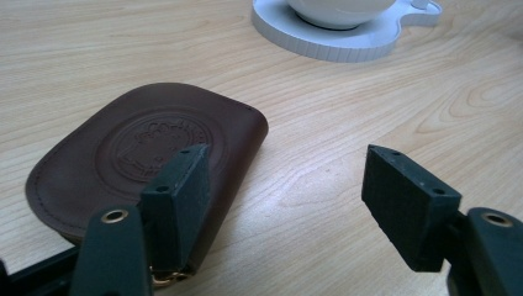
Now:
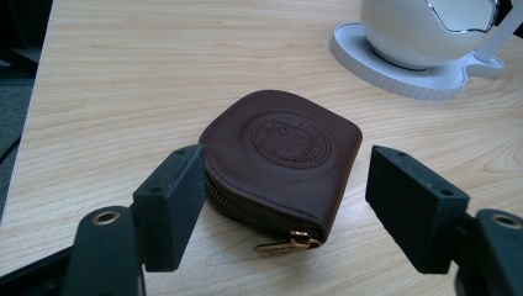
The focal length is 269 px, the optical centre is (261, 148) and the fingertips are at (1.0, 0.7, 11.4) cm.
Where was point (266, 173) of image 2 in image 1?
[119, 197]
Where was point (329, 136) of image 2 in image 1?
[214, 130]
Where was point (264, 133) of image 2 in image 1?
[129, 143]
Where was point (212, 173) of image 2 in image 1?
[39, 212]
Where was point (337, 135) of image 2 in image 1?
[226, 126]
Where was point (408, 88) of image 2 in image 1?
[335, 52]
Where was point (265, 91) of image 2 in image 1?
[147, 87]
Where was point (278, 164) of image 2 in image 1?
[137, 182]
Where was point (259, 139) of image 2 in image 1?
[120, 153]
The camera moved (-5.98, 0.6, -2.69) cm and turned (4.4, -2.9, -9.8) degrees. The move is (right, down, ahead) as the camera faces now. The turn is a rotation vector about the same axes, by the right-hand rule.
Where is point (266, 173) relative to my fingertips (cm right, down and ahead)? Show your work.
Match in image 1: (119, 197)
Lens distortion: small
Without the rotation = (119, 197) rotated by (-4.4, 2.9, 9.8) degrees = (126, 193)
Shift in x = 126 - 266 = -140 px
Pixels from centre = 126 - 261 = -135 px
Depth = (focal length * move right - pixels from centre * move ahead) / shift = (269 * (-5.98) - (-135) * (-2.69)) / (-140) = (-1608.62 - 363.15) / (-140) = -1971.77 / (-140) = 14.1 cm
Right of the camera = (x - centre x) * depth / focal length = (266 - 261) * 14.1 / 269 = 0.3 cm
Down from the camera = (y - centre y) * depth / focal length = (173 - 148) * 14.1 / 269 = 1.3 cm
From the fingertips = (right, down, depth) - fingertips = (0.3, 1.3, 14.1) - (1.0, 0.7, 11.4) = (-0.7, 0.6, 2.7) cm
Between the fingers? no
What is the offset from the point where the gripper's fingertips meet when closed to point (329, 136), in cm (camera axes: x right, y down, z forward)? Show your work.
Match in image 1: (214, 130)
Lens distortion: small
Without the rotation = (214, 130) rotated by (-4.4, 2.9, 9.8) degrees = (230, 144)
Shift in x = 230 - 329 = -99 px
Pixels from centre = 230 - 261 = -31 px
Depth = (focal length * move right - pixels from centre * move ahead) / shift = (269 * (-5.98) - (-31) * (-2.69)) / (-99) = (-1608.62 - 83.39) / (-99) = -1692.01 / (-99) = 17.1 cm
Right of the camera = (x - centre x) * depth / focal length = (329 - 261) * 17.1 / 269 = 4.3 cm
Down from the camera = (y - centre y) * depth / focal length = (136 - 148) * 17.1 / 269 = -0.8 cm
From the fingertips = (right, down, depth) - fingertips = (4.3, -0.8, 17.1) - (1.0, 0.7, 11.4) = (3.3, -1.5, 5.7) cm
Between the fingers? no
